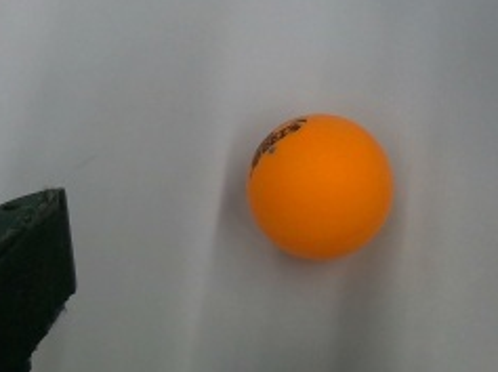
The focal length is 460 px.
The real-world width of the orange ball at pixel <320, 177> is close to 3.7 cm.
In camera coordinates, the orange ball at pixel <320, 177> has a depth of 11.2 cm.
